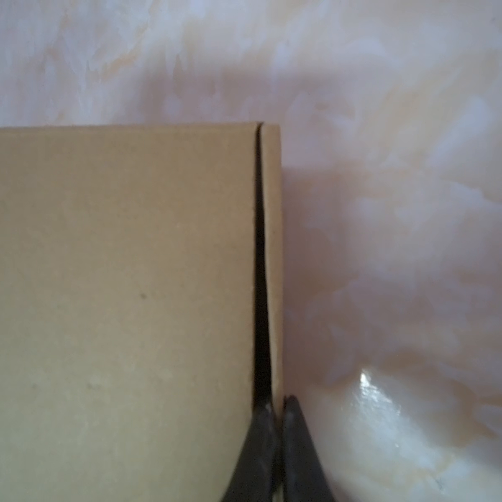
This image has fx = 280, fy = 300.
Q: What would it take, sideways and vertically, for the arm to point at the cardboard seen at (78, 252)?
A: left by 68 mm, then up by 43 mm
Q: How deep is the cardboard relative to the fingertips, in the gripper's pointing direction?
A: 27 mm
